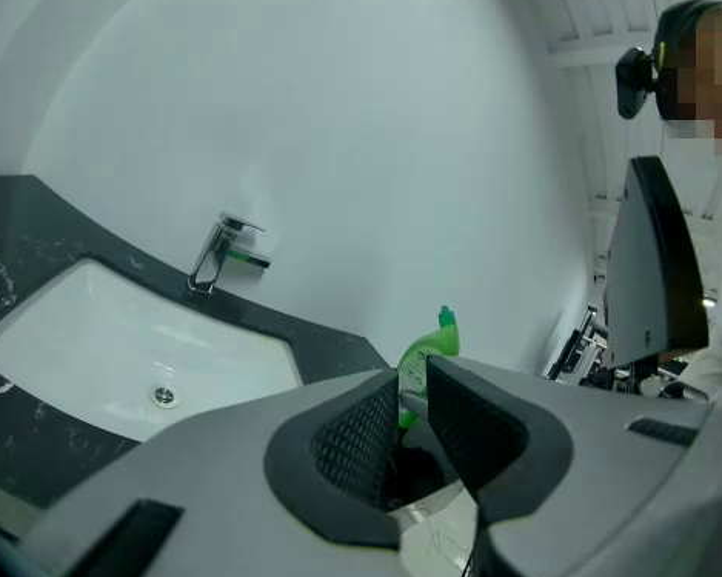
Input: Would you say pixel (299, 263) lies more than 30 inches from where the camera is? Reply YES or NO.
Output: NO
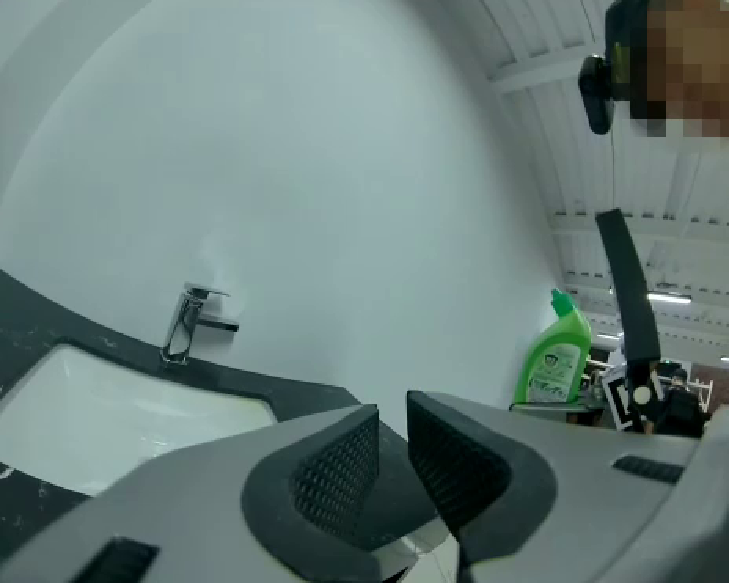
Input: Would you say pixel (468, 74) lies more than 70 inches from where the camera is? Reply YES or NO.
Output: NO
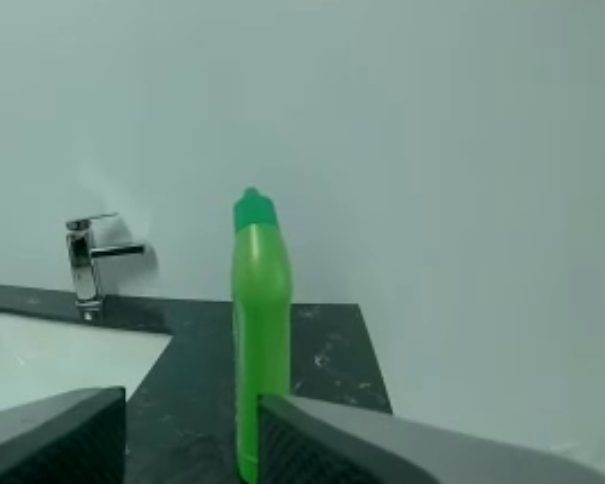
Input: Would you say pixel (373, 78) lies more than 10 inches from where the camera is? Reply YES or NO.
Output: YES
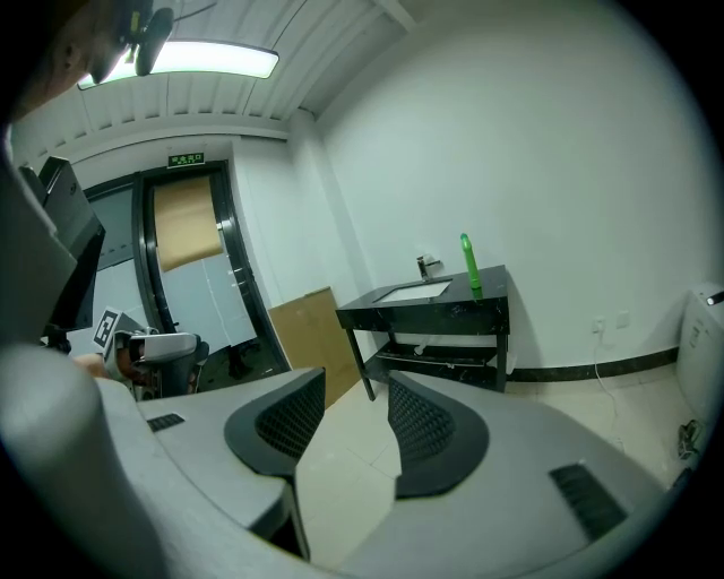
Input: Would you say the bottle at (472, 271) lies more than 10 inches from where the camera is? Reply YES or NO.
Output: YES
